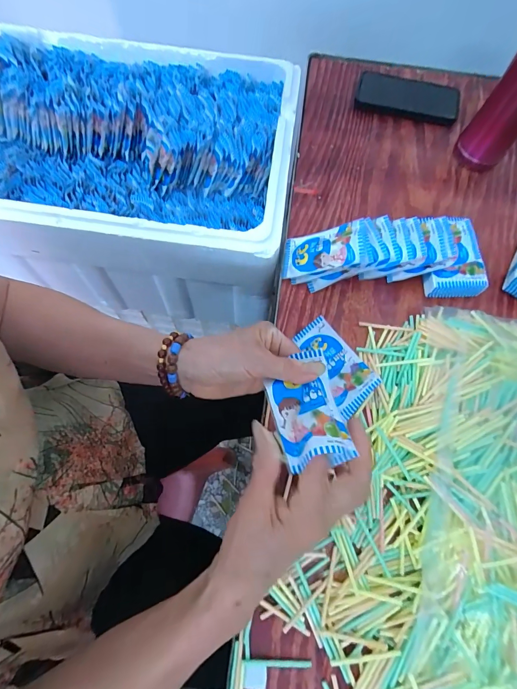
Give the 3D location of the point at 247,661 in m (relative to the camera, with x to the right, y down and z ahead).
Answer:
(-0.010, 0.278, 0.290)

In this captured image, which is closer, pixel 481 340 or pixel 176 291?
pixel 481 340

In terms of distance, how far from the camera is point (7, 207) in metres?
0.424

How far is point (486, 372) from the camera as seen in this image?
35.4cm

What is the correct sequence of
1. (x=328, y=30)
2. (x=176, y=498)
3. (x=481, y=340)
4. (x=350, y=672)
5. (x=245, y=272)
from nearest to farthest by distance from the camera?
(x=350, y=672) < (x=481, y=340) < (x=245, y=272) < (x=176, y=498) < (x=328, y=30)

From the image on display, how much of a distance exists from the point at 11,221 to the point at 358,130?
1.742 ft

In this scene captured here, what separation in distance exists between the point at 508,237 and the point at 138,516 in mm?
602

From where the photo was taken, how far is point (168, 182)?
0.598 m

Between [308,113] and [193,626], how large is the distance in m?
0.670

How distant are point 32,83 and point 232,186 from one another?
363 mm

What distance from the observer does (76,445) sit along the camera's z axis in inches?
13.56

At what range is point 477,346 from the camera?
1.220 feet

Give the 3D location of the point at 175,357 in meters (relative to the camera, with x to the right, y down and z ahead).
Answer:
(-0.070, 0.011, 0.281)

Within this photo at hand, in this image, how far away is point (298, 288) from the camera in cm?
43.1

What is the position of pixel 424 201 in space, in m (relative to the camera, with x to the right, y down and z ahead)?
(0.244, -0.210, 0.486)

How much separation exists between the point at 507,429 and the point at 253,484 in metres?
0.266

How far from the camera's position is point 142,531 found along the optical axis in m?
0.376

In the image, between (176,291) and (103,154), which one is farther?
(103,154)

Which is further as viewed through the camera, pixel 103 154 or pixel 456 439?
pixel 103 154

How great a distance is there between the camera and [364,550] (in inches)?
12.63

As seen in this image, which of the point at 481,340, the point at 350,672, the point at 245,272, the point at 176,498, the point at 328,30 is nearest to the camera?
the point at 350,672

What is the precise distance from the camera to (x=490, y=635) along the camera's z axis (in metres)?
0.274

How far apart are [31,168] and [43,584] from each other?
65.6 centimetres
